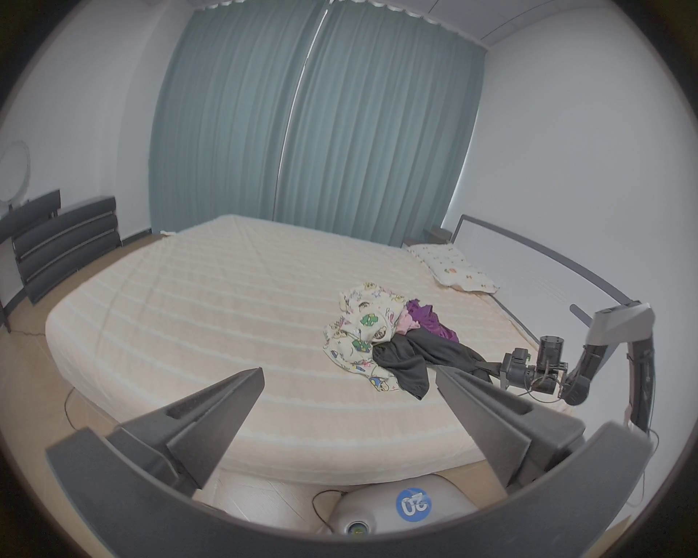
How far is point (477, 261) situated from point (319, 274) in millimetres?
1165

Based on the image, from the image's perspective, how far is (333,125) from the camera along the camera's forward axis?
1.359 m

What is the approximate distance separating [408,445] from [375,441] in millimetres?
70

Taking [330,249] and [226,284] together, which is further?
[330,249]

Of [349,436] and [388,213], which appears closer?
[349,436]

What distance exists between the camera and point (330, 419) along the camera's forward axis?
311mm

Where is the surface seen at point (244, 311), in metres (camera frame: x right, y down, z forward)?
(-0.302, 0.096, 0.507)

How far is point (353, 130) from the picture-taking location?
1.390m

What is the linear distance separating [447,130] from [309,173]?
1.392 m

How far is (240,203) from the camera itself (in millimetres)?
1623

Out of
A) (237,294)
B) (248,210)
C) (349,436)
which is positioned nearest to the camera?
(349,436)

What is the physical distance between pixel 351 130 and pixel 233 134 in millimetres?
1095

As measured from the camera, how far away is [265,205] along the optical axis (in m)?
1.648

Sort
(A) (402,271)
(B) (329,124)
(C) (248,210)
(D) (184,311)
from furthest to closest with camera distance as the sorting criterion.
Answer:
(C) (248,210) > (B) (329,124) > (A) (402,271) > (D) (184,311)

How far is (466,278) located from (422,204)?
3.385 ft

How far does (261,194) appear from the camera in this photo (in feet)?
5.254

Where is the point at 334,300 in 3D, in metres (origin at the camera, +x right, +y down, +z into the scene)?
(-0.048, 0.078, 0.679)

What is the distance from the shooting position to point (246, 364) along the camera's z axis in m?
0.365

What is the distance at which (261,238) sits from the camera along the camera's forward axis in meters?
1.064

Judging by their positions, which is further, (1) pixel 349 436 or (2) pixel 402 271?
(2) pixel 402 271

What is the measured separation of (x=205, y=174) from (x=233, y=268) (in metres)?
1.583

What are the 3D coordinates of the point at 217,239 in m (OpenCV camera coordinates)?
(-0.717, -0.218, 0.904)

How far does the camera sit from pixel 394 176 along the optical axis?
5.266 feet
